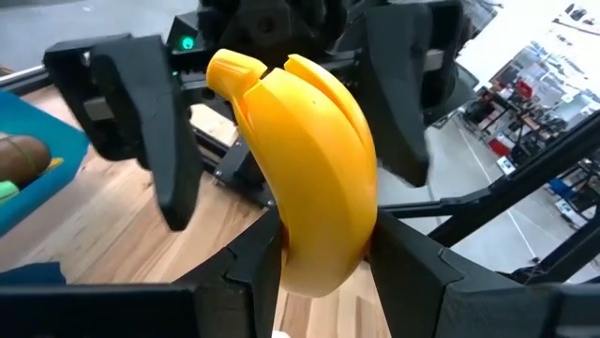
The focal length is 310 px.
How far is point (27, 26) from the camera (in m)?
1.800
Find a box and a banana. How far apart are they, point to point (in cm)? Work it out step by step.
Box: pixel (37, 195), depth ≈ 34.1 cm
Banana: pixel (305, 161), depth ≈ 8.3 cm
Difference in the image plane ≈ 30.2 cm
Depth difference = 34.1 - 8.3 = 25.8 cm
Total distance = √(difference in the image plane² + depth difference²) = √(30.2² + 25.8²) = 39.7 cm
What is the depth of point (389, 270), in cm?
8.4
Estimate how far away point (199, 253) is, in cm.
44.1
